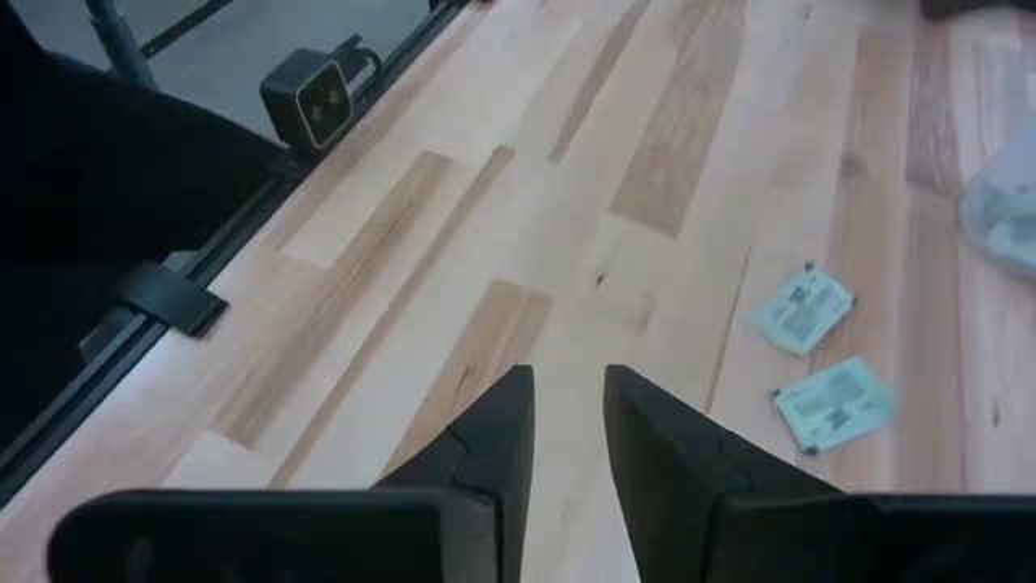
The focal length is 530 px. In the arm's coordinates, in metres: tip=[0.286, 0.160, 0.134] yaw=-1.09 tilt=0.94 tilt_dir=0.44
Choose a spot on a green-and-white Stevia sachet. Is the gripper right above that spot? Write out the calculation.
Green-and-white Stevia sachet: at (836, 405)
Going straight down, the gripper lands at: (524, 522)
Offset right in the image ≈ 0.162 m
Offset up in the image ≈ 0.057 m
Image right, in the arm's axes = (cos(yaw), sin(yaw)) = (cos(-1.09), sin(-1.09)) = (0.462, -0.887)
Image up, in the arm's axes = (-sin(yaw), cos(yaw)) = (0.887, 0.462)
Move = offset right × image right + offset up × image up = 0.162 × (0.462, -0.887) + 0.057 × (0.887, 0.462) = (0.125, -0.117) m
Target = tip + move = (0.286, 0.160) + (0.125, -0.117) = (0.411, 0.043) m
Distance to move = √(0.125² + (-0.117)²) = 0.171 m
Lined up (within 0.02 m)? 0.171 ≥ 0.02, so no
